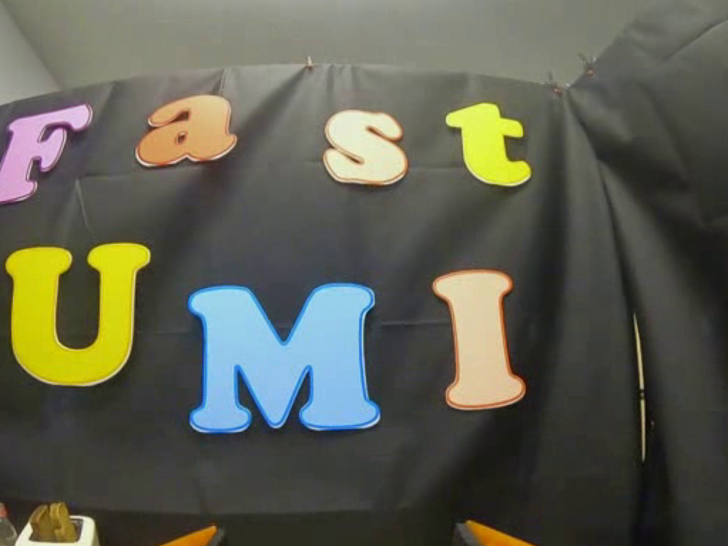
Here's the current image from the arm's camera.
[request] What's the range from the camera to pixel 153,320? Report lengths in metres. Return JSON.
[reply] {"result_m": 0.802}
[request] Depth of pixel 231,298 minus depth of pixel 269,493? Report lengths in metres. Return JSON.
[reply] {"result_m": 0.124}
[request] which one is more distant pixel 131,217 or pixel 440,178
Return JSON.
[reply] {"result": "pixel 440,178"}
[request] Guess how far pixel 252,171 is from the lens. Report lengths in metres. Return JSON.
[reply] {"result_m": 0.946}
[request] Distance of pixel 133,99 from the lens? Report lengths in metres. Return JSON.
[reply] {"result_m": 0.993}
